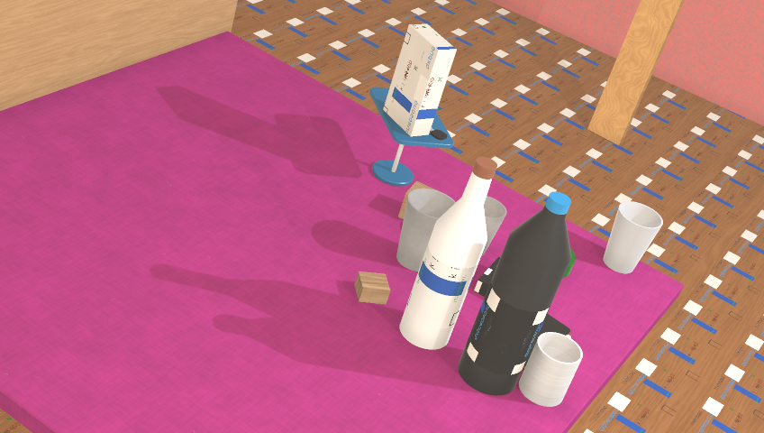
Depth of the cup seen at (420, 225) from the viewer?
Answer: Around 1.80 m
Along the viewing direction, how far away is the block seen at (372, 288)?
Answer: Around 1.75 m
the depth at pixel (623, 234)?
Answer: Around 1.98 m
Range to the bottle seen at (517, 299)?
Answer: Around 1.57 m
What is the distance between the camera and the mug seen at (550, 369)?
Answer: Around 1.63 m
